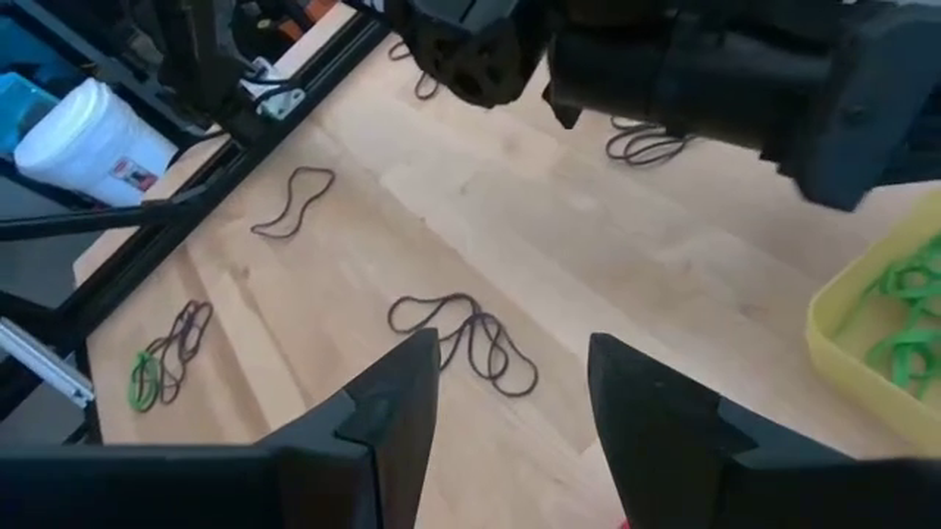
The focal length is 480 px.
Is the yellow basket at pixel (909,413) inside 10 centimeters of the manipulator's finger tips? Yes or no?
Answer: No.
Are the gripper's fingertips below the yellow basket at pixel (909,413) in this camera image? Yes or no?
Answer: No.
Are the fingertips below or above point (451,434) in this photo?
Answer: Above.
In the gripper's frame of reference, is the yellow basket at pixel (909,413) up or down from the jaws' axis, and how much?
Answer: Down: 9.4 centimeters.
